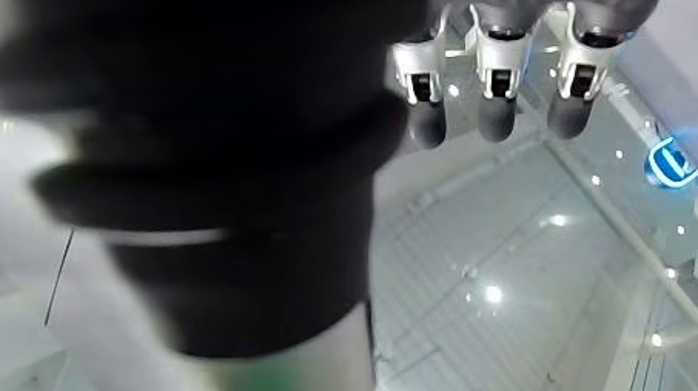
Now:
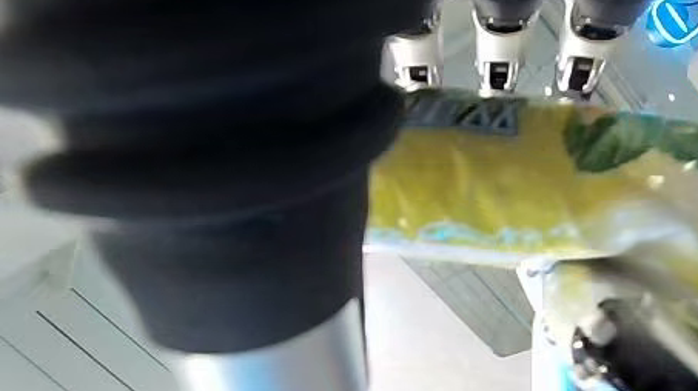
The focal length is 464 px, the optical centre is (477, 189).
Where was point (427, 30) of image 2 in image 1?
on the gripper
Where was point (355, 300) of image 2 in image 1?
on the gripper
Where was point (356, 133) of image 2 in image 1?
on the gripper
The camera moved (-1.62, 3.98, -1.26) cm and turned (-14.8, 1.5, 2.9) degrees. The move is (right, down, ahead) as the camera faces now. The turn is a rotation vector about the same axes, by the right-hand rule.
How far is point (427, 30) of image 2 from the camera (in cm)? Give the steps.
Same point in image 1: it moves with the camera, so can't triangulate
Depth ≈ 14.6 cm
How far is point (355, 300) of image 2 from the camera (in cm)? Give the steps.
Same point in image 1: it moves with the camera, so can't triangulate
Depth ≈ 7.2 cm
